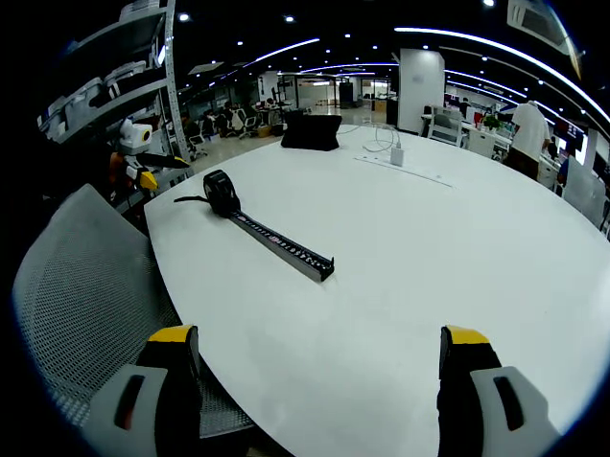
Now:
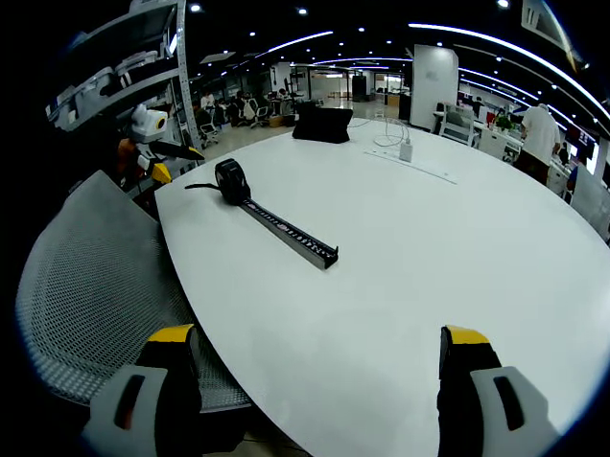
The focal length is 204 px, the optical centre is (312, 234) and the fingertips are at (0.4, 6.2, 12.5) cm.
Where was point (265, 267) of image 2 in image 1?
[258, 282]
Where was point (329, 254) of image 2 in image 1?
[324, 266]
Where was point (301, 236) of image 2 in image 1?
[294, 248]
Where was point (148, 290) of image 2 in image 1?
[138, 309]
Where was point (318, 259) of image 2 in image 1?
[314, 271]
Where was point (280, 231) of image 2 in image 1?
[272, 243]
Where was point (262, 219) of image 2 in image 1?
[253, 232]
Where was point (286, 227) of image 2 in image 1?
[278, 239]
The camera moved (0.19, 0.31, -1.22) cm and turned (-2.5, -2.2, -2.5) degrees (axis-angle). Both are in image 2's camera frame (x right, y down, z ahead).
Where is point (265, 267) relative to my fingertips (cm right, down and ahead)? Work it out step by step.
Same point in image 1: (258, 282)
Lens distortion: small
Corrected for the turn = (258, 282) rotated by (2.5, 2.2, 2.5) degrees = (265, 270)
Disparity in y = 270 - 267 = 3 px, too small to triangulate
Depth ≈ 26.5 cm
Right of the camera ≈ -6.4 cm
Down from the camera ≈ 4.4 cm
From the fingertips = (right, down, depth) - fingertips = (-6.4, 4.4, 26.5) - (0.4, 6.2, 12.5) = (-6.8, -1.8, 14.0) cm
Would closing now pinch that exact spot? no
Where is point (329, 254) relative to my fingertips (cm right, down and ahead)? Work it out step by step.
Same point in image 1: (324, 266)
Lens distortion: small
Corrected for the turn = (324, 266) rotated by (2.5, 2.2, 2.5) degrees = (331, 258)
Disparity in y = 258 - 254 = 4 px, too small to triangulate
Depth ≈ 25.9 cm
Right of the camera = (x - centre x) × depth / focal length = (329 - 312) × 25.9 / 204 = 2.2 cm
Down from the camera = (y - centre y) × depth / focal length = (254 - 234) × 25.9 / 204 = 2.5 cm
From the fingertips = (right, down, depth) - fingertips = (2.2, 2.5, 25.9) - (0.4, 6.2, 12.5) = (1.8, -3.7, 13.4) cm
Would closing now pinch that exact spot? no
